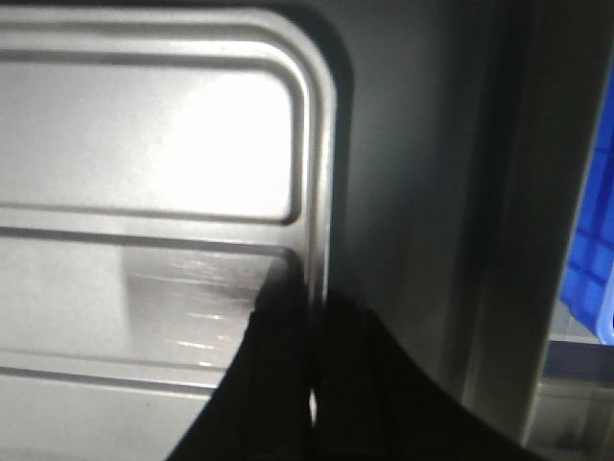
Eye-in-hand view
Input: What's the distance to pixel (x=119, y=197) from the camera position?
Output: Roughly 11 cm from the viewpoint.
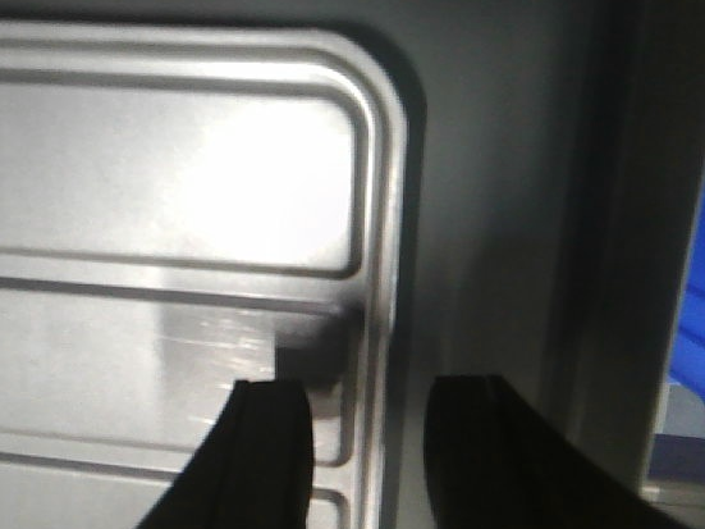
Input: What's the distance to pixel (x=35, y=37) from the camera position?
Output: Roughly 12 cm from the viewpoint.
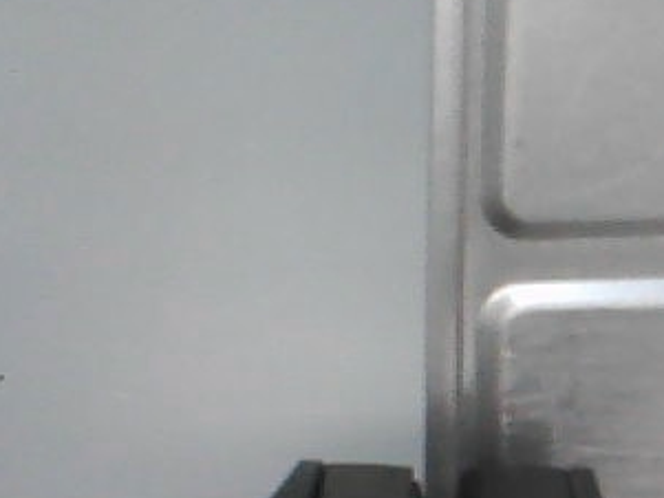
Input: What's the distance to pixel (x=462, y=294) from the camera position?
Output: Roughly 12 cm from the viewpoint.
